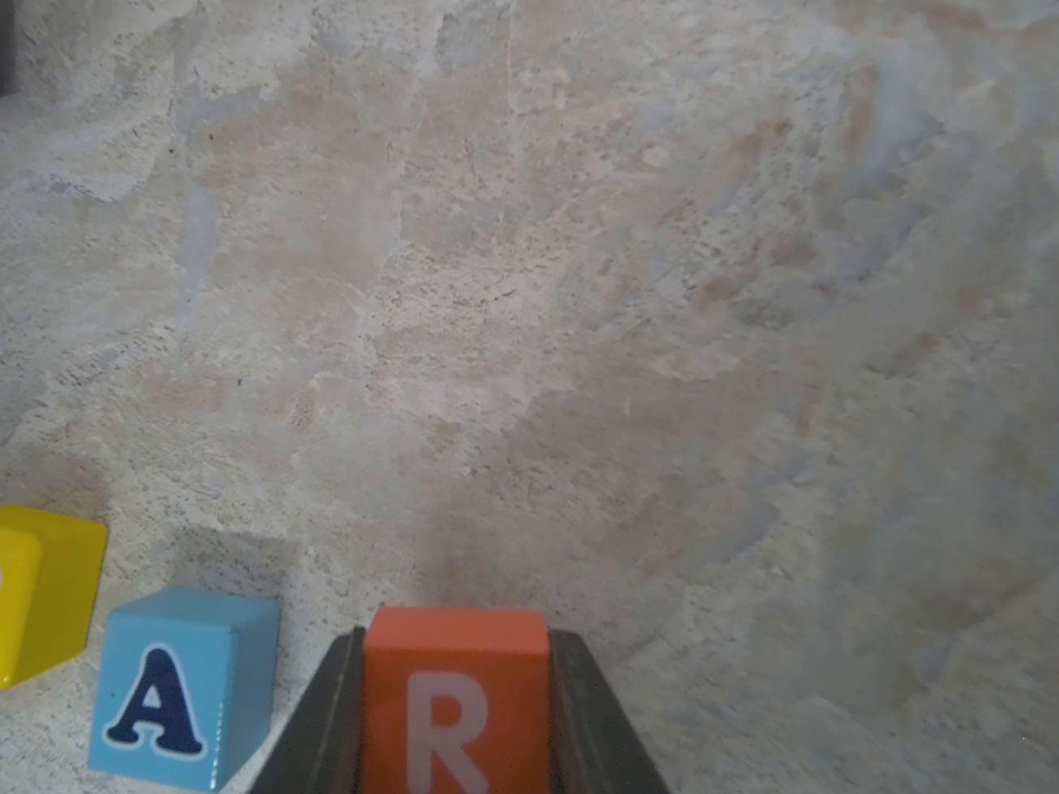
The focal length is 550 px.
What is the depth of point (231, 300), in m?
0.141
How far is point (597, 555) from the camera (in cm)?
11.8
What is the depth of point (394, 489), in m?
0.128
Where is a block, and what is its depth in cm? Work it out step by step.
Location: (185, 695)
Opposite edges: (100, 675), (271, 701)
Size in the image = √((271 − 100)² + (701 − 675)²) = 173 px
Actual size ≈ 3.5 cm
Depth = focal length × actual size ÷ size in the image = 550 × 3.5 ÷ 173 = 11.1 cm
